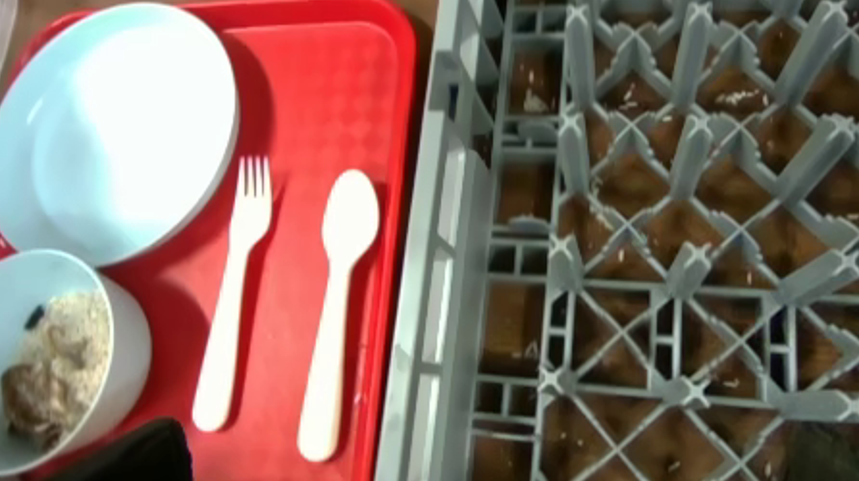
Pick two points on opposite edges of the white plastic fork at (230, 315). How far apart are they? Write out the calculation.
True size: about 15.8 cm
Endpoints: (209, 429), (260, 159)
Apparent size = sqrt((260 - 209)^2 + (429 - 159)^2) = 275 px
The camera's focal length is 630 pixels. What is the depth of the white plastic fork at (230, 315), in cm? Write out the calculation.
Distance = focal length * true size / apparent size = 630 * 15.8 / 275 = 36.2 cm
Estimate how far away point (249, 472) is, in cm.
33.6
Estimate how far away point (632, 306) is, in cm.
31.3
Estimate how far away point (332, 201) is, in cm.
36.3
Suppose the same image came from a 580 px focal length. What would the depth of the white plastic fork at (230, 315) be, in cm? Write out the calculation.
Distance = focal length * true size / apparent size = 580 * 15.8 / 275 = 33.3 cm
